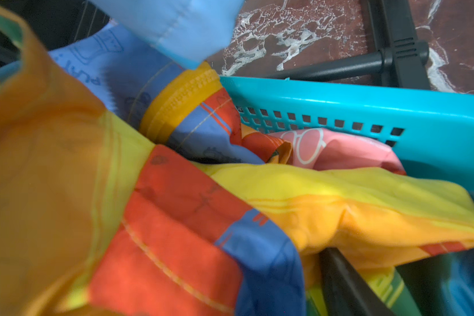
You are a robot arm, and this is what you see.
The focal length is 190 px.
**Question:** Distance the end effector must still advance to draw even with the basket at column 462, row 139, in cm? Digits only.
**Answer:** 2.4

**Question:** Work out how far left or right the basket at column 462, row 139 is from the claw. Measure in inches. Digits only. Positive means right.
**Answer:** 3.9

